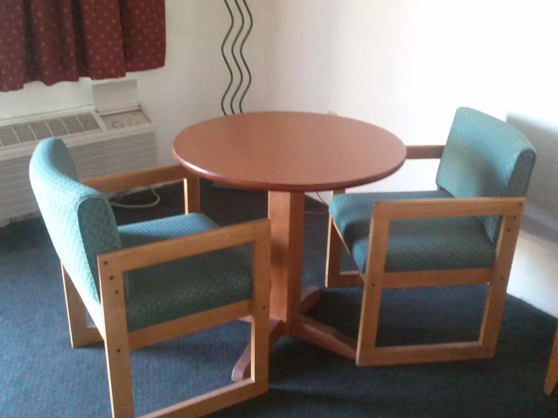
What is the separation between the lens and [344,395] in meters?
1.89

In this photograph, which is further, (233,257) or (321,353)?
(321,353)

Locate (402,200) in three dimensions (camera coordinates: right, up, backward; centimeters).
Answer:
(39, 3, -182)

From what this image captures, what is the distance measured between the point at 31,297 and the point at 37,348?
0.35 meters

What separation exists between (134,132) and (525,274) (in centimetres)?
200

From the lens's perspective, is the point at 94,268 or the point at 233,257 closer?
the point at 94,268

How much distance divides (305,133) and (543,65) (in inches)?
35.1

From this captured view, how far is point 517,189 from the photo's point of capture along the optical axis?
1.84 meters

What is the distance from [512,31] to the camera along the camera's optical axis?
2136mm

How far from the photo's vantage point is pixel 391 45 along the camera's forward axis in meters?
2.60

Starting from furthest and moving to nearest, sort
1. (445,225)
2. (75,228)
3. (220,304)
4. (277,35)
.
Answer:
1. (277,35)
2. (445,225)
3. (220,304)
4. (75,228)

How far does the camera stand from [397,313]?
7.51 ft

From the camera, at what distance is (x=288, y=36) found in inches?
126

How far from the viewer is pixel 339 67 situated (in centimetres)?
293

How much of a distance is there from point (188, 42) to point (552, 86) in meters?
1.98

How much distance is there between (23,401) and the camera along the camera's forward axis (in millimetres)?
1857

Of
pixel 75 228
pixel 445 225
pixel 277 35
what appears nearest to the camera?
pixel 75 228

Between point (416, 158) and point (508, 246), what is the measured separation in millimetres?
506

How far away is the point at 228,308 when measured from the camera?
66.6 inches

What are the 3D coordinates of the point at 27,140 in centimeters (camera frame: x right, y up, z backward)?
(-118, 32, -277)

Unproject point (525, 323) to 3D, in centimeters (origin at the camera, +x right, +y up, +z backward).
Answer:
(96, -45, -224)

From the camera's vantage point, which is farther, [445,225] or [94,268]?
[445,225]

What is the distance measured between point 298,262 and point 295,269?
0.03m
